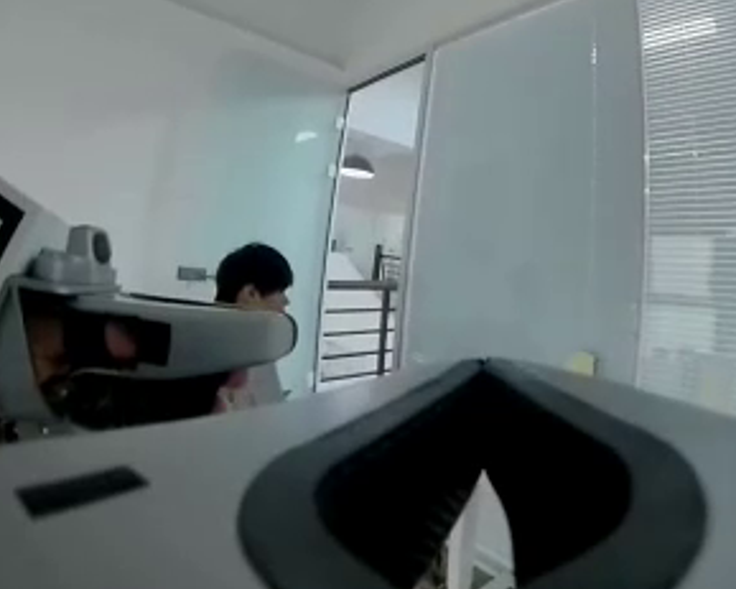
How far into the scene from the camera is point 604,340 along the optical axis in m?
1.048

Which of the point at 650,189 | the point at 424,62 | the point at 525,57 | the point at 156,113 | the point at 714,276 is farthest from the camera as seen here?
the point at 156,113

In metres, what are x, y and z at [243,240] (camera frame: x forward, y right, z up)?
(2.394, -0.747, 0.292)

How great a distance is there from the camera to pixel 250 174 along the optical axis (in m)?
2.329

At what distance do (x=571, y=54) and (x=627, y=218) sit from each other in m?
0.663

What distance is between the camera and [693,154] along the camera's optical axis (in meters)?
0.758

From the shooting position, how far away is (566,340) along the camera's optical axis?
116.0cm

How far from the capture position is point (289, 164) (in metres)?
2.409

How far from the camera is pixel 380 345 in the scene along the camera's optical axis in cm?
303.6

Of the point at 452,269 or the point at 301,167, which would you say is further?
the point at 301,167

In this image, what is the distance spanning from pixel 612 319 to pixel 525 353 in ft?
1.138

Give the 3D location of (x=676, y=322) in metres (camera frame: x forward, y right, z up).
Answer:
(0.861, 0.820, -0.134)

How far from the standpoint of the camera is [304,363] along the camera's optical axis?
2.676 metres

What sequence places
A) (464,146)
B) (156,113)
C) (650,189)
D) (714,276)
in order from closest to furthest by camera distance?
(714,276), (650,189), (464,146), (156,113)

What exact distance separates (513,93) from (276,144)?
156.5cm

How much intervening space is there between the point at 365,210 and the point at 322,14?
1.488m

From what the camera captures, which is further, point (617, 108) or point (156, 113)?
point (156, 113)

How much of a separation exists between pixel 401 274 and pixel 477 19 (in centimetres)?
126.8

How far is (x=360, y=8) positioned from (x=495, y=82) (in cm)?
167.4

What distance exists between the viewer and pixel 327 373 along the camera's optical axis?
9.558ft

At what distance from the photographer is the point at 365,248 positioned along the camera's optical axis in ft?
8.738

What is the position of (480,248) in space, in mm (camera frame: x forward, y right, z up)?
(1461, 427, 168)

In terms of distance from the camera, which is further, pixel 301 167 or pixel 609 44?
pixel 301 167
